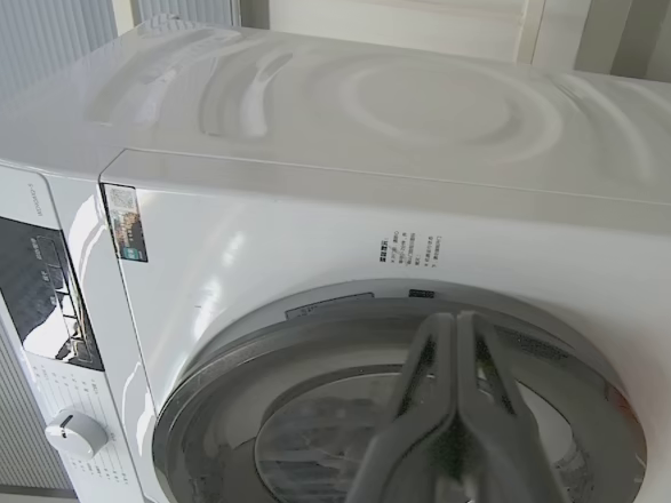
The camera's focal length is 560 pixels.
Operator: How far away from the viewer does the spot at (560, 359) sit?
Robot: Approx. 43.6 centimetres
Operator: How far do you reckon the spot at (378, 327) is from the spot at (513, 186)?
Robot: Approx. 16.9 centimetres
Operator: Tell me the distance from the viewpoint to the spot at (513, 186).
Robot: Approx. 47.3 centimetres
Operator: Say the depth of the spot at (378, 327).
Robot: Approx. 45.2 centimetres
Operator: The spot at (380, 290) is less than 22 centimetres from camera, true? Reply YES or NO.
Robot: NO
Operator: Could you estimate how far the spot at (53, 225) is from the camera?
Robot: Approx. 47.6 centimetres
